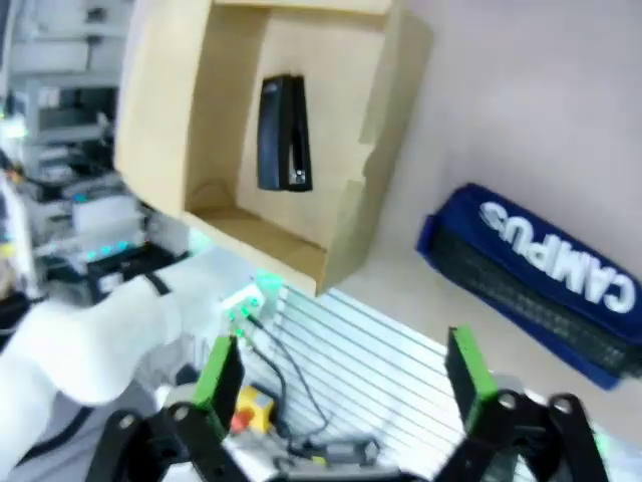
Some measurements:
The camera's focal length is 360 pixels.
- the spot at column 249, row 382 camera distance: 76 cm
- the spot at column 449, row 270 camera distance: 24 cm
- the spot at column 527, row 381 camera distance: 31 cm
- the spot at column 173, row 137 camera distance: 35 cm
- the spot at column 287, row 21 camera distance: 33 cm
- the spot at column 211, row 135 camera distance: 36 cm
